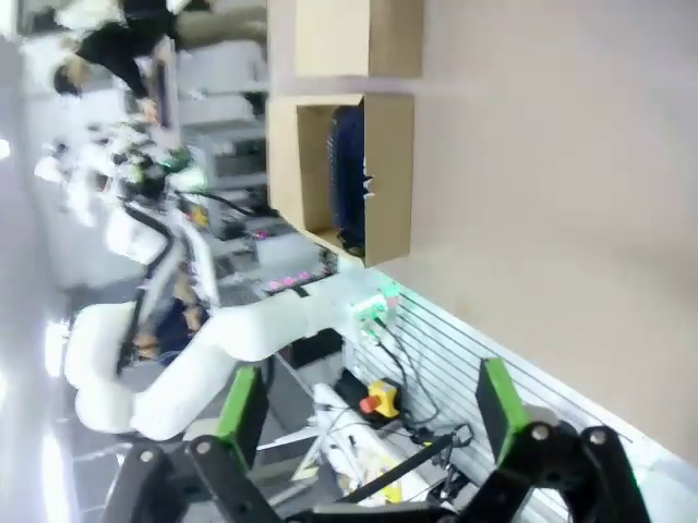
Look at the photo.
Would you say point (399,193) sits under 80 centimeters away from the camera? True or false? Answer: True
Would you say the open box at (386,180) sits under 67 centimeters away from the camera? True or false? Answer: True
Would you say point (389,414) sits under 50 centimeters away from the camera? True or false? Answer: False
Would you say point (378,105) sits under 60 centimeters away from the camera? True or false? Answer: True
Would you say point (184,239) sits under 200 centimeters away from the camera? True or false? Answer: False
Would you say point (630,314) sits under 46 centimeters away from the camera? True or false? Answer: True
